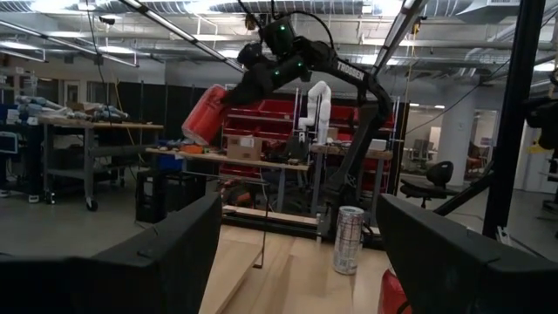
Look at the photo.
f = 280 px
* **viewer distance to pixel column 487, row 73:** 452.6 cm
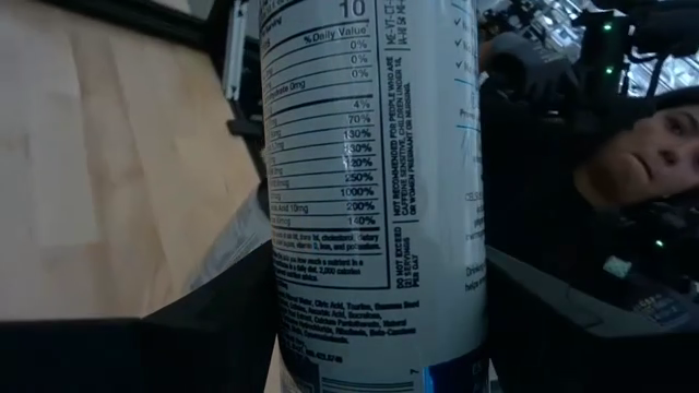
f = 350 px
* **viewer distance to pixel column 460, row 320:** 7.6 cm
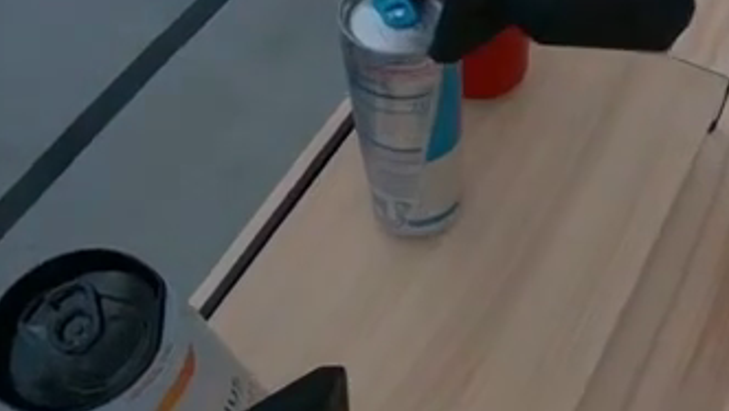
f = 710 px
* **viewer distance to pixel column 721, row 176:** 44.8 cm
